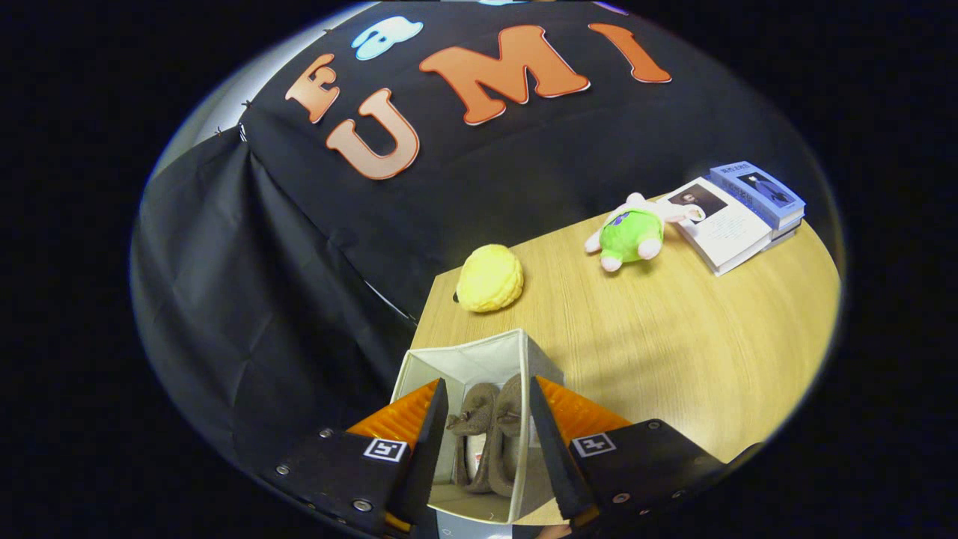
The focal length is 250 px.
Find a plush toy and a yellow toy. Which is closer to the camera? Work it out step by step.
Plush toy: pixel (630, 234), depth ≈ 36.9 cm
Yellow toy: pixel (490, 278), depth ≈ 49.0 cm
Depths: 36.9 < 49.0
Closer: plush toy
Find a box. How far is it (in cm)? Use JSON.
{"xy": [487, 360], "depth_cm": 30.2}
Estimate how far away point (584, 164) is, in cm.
56.7
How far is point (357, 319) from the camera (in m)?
0.817
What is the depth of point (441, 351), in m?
0.297
